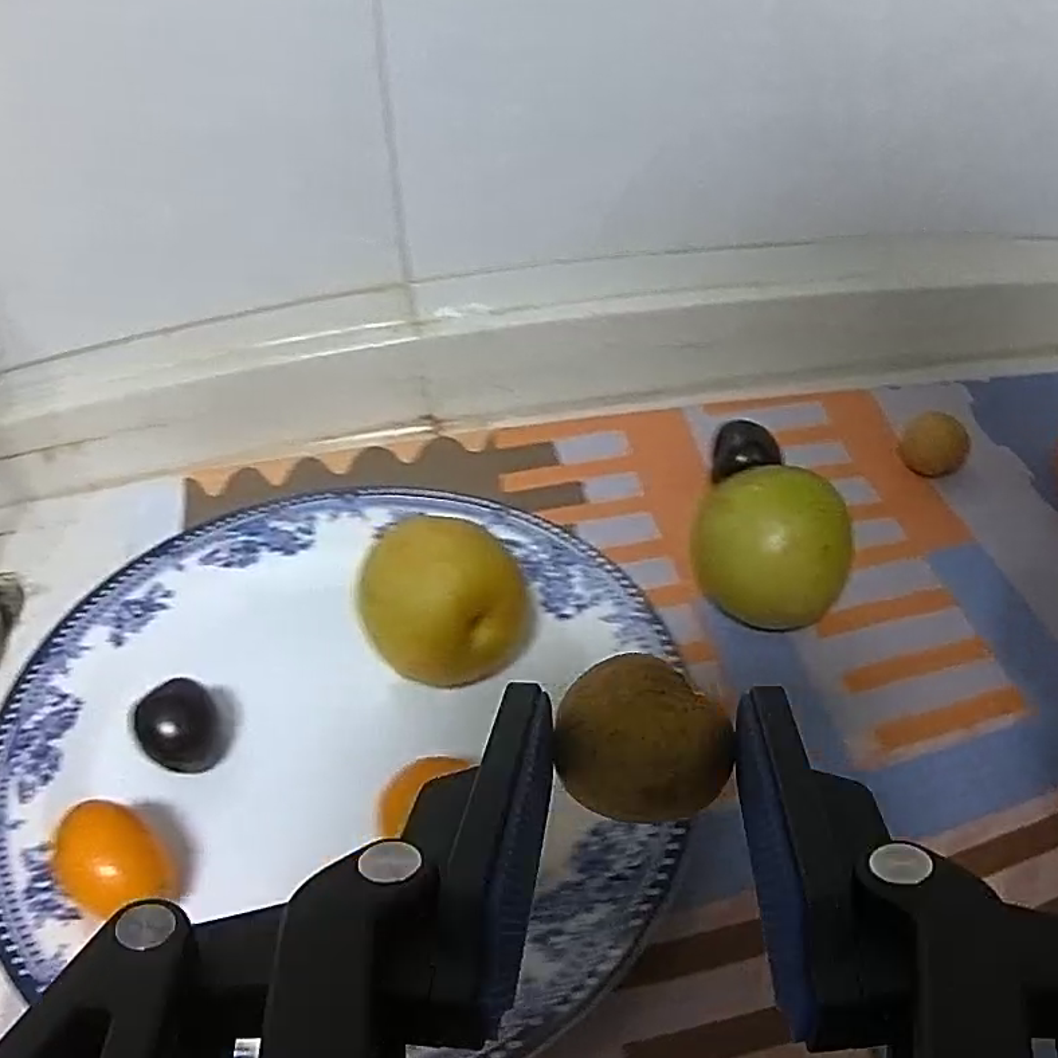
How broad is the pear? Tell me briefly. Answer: Looks like 4.6 cm.
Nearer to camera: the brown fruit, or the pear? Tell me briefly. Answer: Going with the brown fruit.
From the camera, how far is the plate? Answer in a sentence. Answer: I'd say 21.7 cm.
